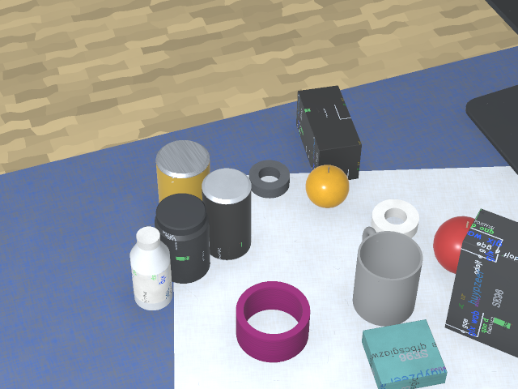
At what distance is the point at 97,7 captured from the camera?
10.606 ft

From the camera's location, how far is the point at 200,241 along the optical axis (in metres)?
1.511

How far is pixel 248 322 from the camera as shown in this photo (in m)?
1.520

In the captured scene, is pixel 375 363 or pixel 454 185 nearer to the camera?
pixel 375 363

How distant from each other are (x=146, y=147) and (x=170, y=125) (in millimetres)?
1160

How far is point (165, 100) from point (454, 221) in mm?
1529

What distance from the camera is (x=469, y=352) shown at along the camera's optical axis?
4.892ft

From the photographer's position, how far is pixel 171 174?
5.107 ft

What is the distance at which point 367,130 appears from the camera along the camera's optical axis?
70.04 inches

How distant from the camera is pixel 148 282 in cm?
149.0

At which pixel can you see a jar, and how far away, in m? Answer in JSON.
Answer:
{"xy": [184, 236], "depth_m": 1.494}

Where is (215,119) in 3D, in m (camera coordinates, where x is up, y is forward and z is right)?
(0.190, 2.919, -0.110)

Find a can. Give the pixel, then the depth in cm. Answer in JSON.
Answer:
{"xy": [228, 212], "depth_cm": 151.9}

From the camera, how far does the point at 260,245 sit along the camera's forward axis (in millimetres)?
1614

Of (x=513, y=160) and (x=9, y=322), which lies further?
(x=513, y=160)

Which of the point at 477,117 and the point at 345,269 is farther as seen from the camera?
the point at 477,117

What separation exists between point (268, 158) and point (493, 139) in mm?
345

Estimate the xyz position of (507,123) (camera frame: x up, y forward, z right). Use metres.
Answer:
(0.109, 1.777, 0.385)

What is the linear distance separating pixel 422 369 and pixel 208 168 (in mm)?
399
